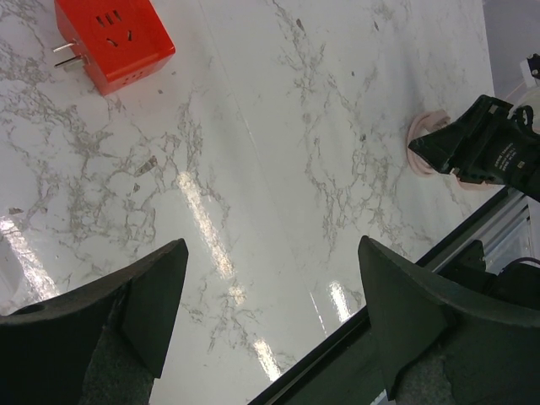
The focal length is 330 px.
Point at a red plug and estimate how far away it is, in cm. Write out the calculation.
Pixel: (122, 44)
Endpoints: (58, 47), (174, 47)
Size in pixels = 174 - 58 = 116 px
True size ≈ 8.2 cm
Distance from the camera = focal length * true size / size in pixels = 330 * 8.2 / 116 = 23.3 cm
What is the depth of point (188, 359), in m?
0.347
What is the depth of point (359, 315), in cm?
48.1
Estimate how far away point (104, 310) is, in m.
0.078
